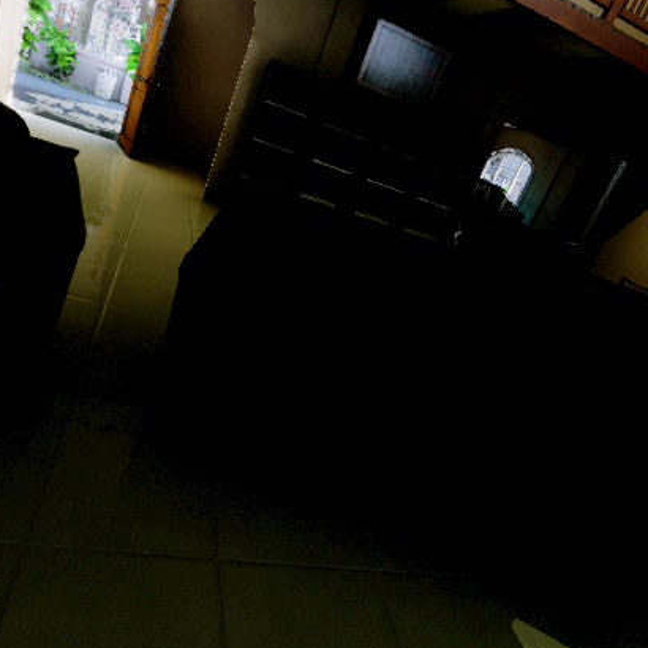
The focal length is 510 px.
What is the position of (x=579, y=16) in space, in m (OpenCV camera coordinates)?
(2.32, -2.82, 4.45)

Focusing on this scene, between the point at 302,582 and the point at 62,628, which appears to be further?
the point at 302,582

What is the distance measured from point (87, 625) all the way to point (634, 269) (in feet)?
22.8

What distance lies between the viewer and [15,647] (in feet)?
3.63

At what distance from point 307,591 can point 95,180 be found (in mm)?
4431

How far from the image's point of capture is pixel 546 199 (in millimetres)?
10352

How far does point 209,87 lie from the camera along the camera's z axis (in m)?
7.08

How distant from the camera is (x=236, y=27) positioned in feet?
22.4

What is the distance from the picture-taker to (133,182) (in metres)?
5.23

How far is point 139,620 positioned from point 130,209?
370 cm

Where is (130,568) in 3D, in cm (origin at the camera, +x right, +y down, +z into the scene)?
(-51, 63, 137)

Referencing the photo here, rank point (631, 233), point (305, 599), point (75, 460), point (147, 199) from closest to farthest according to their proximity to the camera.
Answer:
point (305, 599), point (75, 460), point (147, 199), point (631, 233)

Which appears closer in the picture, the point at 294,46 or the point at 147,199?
the point at 147,199

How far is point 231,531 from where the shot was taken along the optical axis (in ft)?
5.26

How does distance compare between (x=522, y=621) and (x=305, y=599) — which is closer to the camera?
(x=305, y=599)

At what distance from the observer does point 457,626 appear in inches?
64.0

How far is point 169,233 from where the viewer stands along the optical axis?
409 cm

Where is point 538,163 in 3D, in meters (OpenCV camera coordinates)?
(4.57, -3.50, 10.76)

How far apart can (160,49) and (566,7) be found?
177 inches

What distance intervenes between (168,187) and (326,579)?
16.5 feet

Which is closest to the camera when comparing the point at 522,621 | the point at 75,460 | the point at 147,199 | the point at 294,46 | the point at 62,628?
the point at 62,628

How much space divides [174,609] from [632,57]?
582 cm

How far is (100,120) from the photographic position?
10981 millimetres
